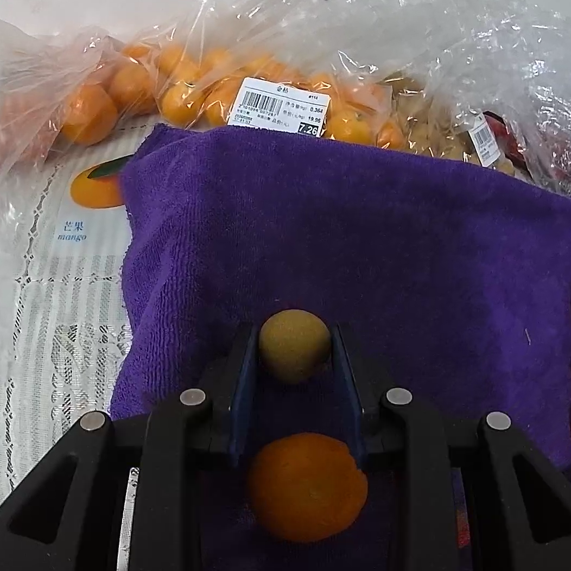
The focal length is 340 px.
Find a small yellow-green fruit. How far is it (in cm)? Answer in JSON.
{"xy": [294, 338], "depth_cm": 11.1}
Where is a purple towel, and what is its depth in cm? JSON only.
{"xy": [455, 270], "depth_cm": 17.6}
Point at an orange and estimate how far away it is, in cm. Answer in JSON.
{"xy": [306, 488], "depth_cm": 8.0}
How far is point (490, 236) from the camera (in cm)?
19.7
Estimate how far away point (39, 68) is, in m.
0.128
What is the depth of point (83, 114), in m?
0.162
